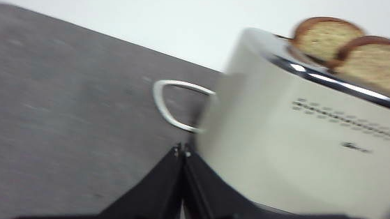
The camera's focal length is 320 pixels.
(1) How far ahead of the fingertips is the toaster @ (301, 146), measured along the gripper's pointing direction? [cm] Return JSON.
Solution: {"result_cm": 18}
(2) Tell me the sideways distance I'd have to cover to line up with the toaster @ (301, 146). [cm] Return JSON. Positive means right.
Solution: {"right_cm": 12}
